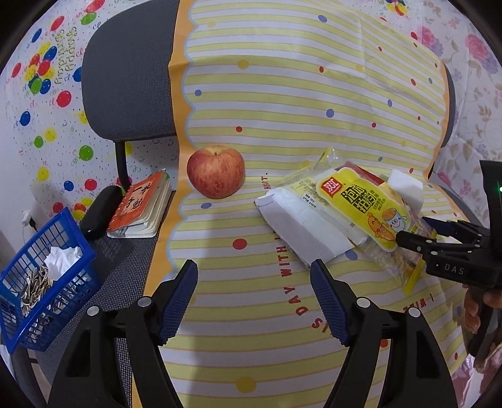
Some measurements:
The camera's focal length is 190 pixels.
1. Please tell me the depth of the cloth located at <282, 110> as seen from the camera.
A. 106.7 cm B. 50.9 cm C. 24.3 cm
C
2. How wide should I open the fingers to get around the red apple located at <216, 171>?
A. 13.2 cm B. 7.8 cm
B
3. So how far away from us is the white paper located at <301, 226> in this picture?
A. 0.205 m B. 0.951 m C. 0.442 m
A
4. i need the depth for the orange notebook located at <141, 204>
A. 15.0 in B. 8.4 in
B
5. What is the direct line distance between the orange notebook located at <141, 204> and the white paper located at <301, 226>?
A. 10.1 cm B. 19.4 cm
B
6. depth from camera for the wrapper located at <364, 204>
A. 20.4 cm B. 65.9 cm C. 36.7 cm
A
